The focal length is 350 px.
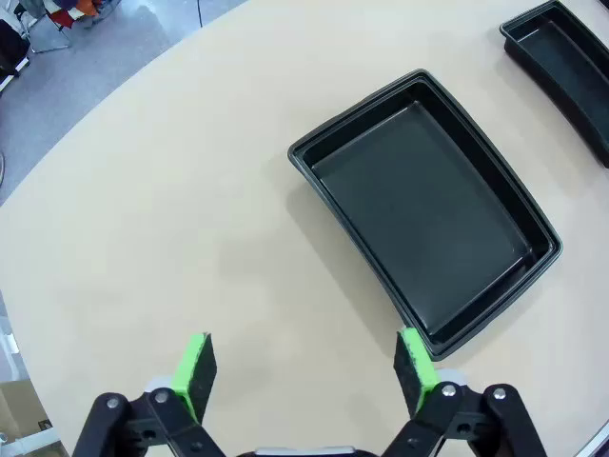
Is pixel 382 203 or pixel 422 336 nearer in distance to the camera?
pixel 422 336

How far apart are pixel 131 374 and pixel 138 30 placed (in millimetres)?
1766

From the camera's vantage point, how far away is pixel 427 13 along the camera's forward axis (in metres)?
0.30

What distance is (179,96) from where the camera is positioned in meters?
0.31

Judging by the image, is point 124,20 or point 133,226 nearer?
point 133,226

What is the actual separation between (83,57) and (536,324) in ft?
6.96

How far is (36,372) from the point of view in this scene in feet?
0.91

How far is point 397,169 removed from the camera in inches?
10.64

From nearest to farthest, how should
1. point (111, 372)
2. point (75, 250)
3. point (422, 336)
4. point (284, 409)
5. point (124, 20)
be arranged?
point (422, 336), point (284, 409), point (111, 372), point (75, 250), point (124, 20)

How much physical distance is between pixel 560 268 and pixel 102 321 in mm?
420

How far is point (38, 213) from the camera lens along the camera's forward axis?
0.31m

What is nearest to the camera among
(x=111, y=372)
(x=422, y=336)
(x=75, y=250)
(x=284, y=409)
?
(x=422, y=336)

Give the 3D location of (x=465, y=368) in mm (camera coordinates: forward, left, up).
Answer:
(235, -127, -107)

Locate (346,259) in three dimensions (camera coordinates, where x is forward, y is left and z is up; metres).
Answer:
(0.263, -0.032, -0.021)

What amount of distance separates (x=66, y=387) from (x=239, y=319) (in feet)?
0.72

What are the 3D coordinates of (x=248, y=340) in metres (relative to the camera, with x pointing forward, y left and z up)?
(0.260, 0.044, -0.085)

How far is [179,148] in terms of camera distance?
0.981 feet

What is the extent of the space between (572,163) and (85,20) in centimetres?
239.8

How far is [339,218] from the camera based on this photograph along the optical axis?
0.773 feet

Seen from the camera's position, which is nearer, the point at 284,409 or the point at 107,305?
the point at 284,409

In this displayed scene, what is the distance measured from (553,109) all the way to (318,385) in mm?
339

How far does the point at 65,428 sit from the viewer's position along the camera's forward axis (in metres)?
0.26

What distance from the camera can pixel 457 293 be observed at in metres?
0.25
